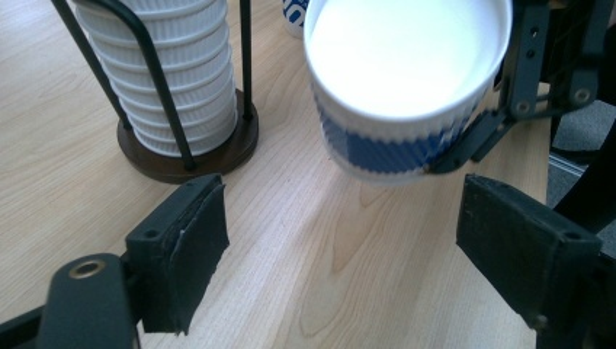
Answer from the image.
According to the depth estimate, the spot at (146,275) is 7 cm from the camera.
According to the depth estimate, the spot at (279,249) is 21 cm from the camera.
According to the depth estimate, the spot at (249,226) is 22 cm from the camera.
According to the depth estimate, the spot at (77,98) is 27 cm from the camera.
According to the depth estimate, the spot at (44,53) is 29 cm from the camera.
